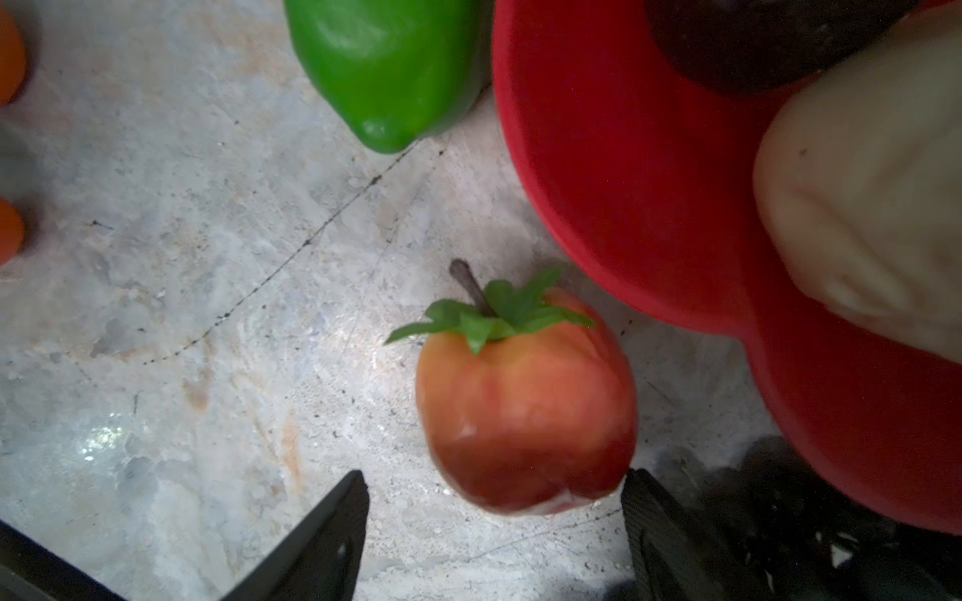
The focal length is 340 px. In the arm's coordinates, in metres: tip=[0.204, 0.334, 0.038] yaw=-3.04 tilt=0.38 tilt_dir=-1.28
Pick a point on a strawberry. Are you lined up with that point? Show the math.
Strawberry: at (525, 411)
Spot straight below the gripper: (491, 488)
Gap right in the picture: about 0.009 m
Gap up in the picture: about 0.027 m
Picture right, in the arm's axes = (cos(yaw), sin(yaw)) = (cos(-3.04), sin(-3.04)) = (-0.995, -0.101)
Picture up, in the arm's axes = (-sin(yaw), cos(yaw)) = (0.101, -0.995)
Move = gap right * picture right + gap up * picture up = 0.009 * (-0.995, -0.101) + 0.027 * (0.101, -0.995) = (-0.006, -0.028) m
Goal = tip + move = (0.204, 0.334) + (-0.006, -0.028) = (0.198, 0.306) m
Distance to move = sqrt((-0.006)^2 + (-0.028)^2) = 0.029 m
Lined up (within 0.02 m)? 0.029 >= 0.02, so no
